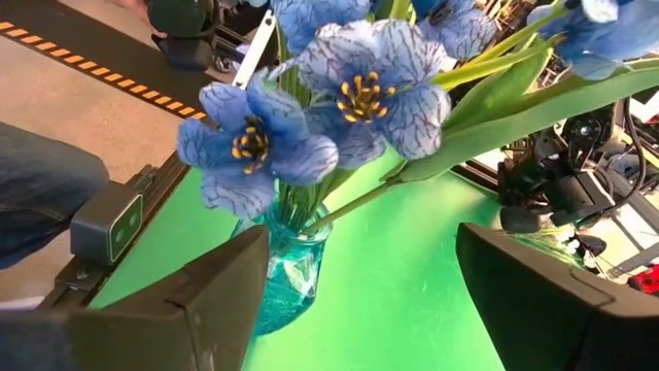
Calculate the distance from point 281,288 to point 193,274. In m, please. 0.145 m
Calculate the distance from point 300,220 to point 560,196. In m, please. 0.486 m
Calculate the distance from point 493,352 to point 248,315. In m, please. 0.394 m
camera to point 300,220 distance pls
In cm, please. 17.6 cm
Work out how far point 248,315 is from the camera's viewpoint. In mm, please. 88 mm
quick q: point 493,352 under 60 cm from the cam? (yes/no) yes
